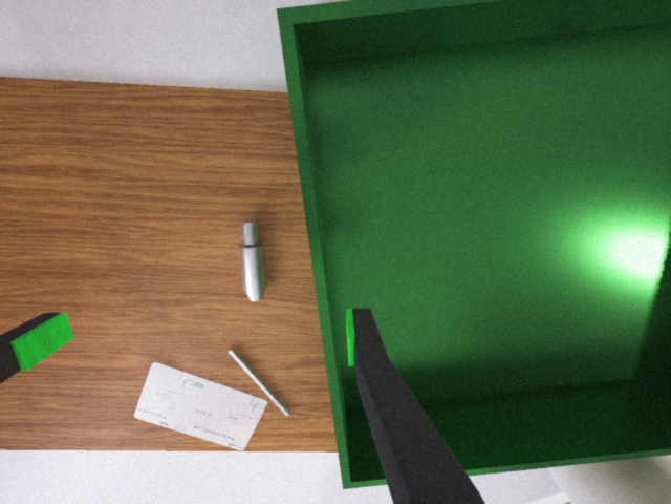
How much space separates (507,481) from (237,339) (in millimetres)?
263

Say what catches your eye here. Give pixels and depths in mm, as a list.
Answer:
- card [198, 406]: 227 mm
- plug [252, 261]: 179 mm
- bin [492, 218]: 187 mm

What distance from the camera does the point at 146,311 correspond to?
0.202 meters

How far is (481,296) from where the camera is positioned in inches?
7.99

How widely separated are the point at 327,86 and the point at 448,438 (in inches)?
8.97

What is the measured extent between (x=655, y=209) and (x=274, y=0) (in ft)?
0.822

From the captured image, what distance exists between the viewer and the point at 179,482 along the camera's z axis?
0.255m

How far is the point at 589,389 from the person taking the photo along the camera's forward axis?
22.8 centimetres

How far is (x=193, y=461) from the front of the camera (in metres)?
0.248

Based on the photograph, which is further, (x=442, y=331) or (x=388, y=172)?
(x=442, y=331)

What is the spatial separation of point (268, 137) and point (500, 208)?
0.142m

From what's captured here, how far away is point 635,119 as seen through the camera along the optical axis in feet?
0.562

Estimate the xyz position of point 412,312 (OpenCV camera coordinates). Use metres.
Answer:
(0.052, 0.040, 0.205)

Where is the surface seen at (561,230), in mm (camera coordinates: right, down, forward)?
(140, -13, 190)

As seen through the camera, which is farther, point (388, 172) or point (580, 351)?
point (580, 351)

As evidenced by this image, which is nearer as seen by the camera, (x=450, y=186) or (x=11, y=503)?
(x=450, y=186)

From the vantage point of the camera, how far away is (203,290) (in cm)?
19.9

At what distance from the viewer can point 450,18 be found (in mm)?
121
